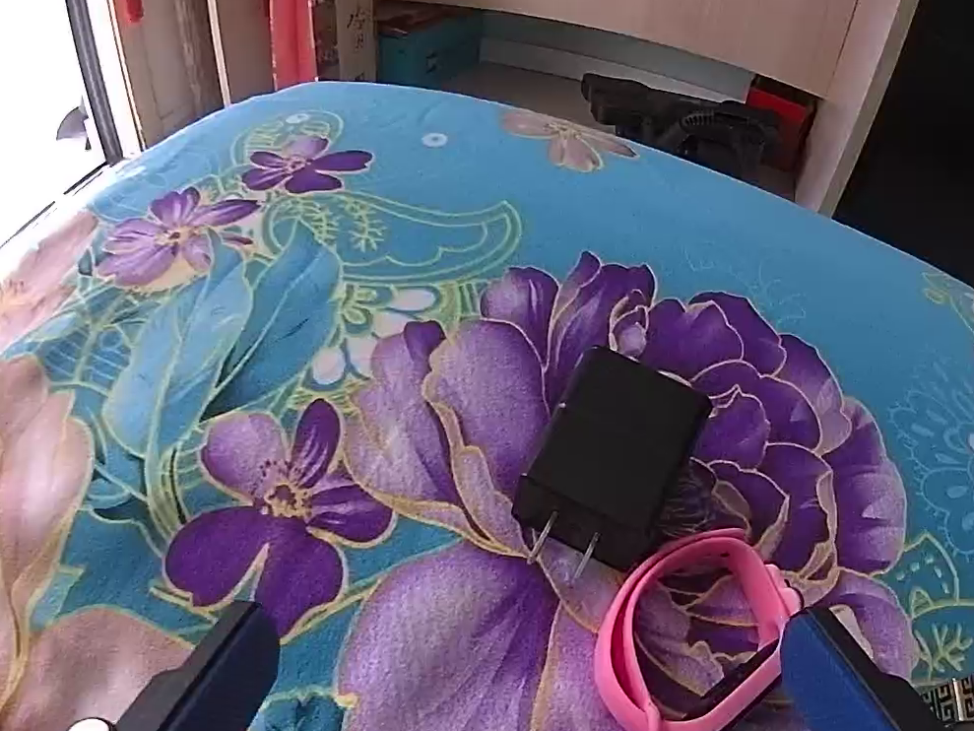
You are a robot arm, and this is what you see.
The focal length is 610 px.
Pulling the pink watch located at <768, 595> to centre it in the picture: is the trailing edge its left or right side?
right
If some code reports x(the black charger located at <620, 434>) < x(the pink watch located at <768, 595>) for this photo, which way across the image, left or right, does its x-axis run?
right
